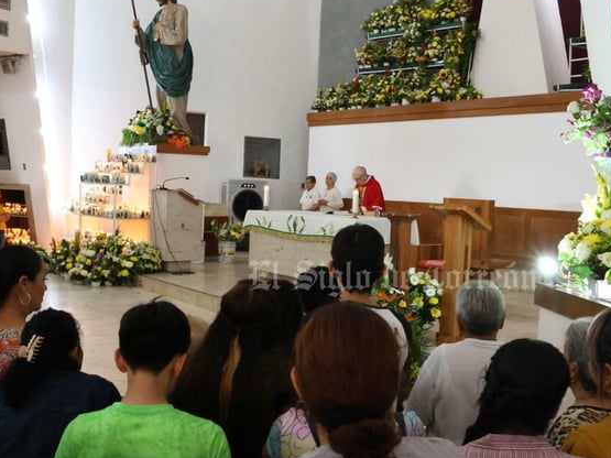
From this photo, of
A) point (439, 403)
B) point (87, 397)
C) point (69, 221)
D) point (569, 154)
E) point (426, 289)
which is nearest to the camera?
point (87, 397)

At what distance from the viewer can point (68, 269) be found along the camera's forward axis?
9.77 meters

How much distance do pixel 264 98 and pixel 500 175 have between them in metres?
5.04

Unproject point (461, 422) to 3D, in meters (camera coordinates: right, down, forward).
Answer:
(0.51, 0.63, 2.42)

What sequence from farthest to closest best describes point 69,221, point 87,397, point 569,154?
point 69,221 → point 569,154 → point 87,397

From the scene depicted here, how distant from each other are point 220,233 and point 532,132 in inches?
178

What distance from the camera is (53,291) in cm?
881

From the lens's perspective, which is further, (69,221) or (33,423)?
(69,221)

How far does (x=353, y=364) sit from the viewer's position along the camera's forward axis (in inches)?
50.9

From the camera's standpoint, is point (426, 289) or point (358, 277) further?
point (426, 289)

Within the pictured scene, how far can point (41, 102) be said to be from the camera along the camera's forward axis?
38.2ft

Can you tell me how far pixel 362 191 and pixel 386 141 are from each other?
2.39 meters

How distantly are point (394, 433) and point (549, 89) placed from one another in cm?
983

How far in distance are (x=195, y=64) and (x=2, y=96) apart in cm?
315

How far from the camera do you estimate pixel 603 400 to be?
189cm

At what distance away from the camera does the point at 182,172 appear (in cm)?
1038

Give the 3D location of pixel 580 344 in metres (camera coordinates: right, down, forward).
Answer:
(0.81, 0.34, 2.18)

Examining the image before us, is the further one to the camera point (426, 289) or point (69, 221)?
point (69, 221)

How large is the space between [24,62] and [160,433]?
36.4ft

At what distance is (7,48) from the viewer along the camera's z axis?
36.0ft

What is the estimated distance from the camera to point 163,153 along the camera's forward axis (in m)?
10.2

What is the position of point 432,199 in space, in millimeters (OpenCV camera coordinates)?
(1940, -448, 11267)

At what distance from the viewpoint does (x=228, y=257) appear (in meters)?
11.0
